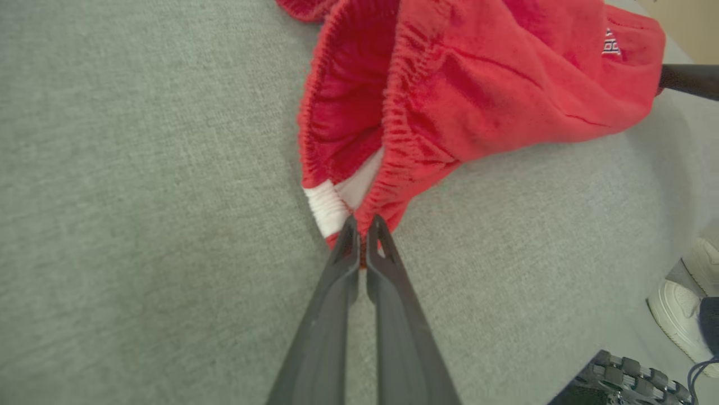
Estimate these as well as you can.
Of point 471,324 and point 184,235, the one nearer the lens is point 184,235.
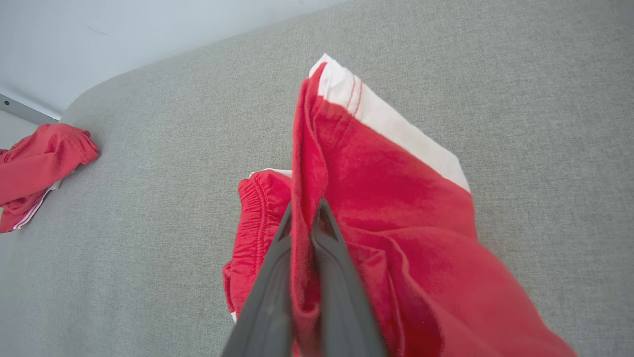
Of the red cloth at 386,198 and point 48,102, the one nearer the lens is the red cloth at 386,198.
